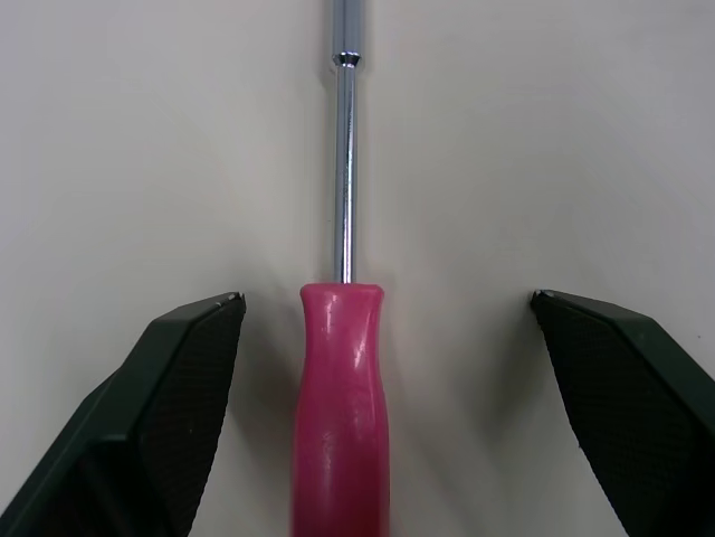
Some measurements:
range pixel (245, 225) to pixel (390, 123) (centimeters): 4
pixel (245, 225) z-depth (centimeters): 11
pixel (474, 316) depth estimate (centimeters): 10
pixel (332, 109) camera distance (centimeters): 11
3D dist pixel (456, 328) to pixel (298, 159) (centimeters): 6
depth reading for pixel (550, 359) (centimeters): 10
